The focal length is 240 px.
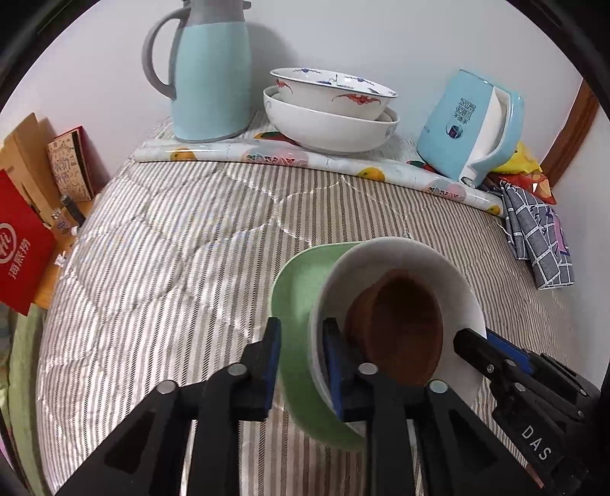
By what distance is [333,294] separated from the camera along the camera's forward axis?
11.8 centimetres

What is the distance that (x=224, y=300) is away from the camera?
0.186 meters

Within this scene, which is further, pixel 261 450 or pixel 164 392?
pixel 261 450

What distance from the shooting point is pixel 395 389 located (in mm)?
65

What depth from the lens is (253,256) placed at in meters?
0.211

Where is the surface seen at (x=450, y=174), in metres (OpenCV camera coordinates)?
(0.253, -0.154, 0.316)

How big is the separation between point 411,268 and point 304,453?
0.150 m

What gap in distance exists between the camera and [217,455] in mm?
41

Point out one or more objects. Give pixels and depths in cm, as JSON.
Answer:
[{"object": "striped quilted bed", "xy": [171, 248], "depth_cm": 20.4}]

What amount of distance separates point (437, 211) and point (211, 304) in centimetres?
30.6

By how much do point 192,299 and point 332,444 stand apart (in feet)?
0.503

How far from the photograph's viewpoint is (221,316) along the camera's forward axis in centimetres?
17.9

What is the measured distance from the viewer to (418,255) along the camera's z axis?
0.424 feet

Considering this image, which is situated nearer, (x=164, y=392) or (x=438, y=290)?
(x=164, y=392)

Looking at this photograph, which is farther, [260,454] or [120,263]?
[120,263]

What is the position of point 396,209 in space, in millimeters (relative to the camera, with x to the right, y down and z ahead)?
(119, -70, 271)

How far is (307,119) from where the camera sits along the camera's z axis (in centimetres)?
22.7
